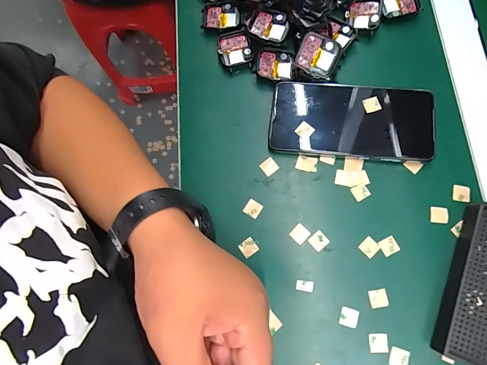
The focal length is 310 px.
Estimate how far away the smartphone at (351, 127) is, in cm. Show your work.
Opposite edges: (270, 117), (435, 128)
True span across the line of sight ≈ 17.0 cm
Span in the image = √((435 - 270)² + (128 - 117)²) = 165 px
Distance from the camera = focal length · true span / span in the image = 310 · 17.0 / 165 = 31.9 cm
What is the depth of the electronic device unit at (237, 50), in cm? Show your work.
Opposite edges: (229, 33), (239, 66)
True span across the line of sight ≈ 3.9 cm
Span in the image = √((239 - 229)² + (66 - 33)²) = 34 px
Distance from the camera = focal length · true span / span in the image = 310 · 3.9 / 34 = 35.6 cm
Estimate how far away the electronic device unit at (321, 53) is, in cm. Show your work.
Opposite edges: (325, 36), (310, 77)
True span across the line of sight ≈ 4.5 cm
Span in the image = √((325 - 310)² + (77 - 36)²) = 44 px
Distance from the camera = focal length · true span / span in the image = 310 · 4.5 / 44 = 31.7 cm
